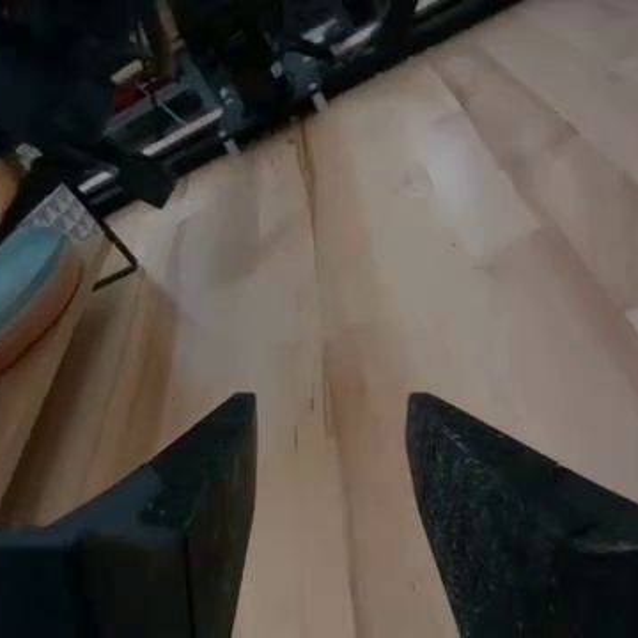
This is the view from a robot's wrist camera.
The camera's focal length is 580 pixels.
<question>If the picture stays fixed, which way must the frame move to put the wooden board near (536,240) in the centre, left or right?</question>
<answer>Right.</answer>
<question>Which border of the frame, right or left, lies nearest the wooden board near (536,240)?</question>
<answer>Right.</answer>
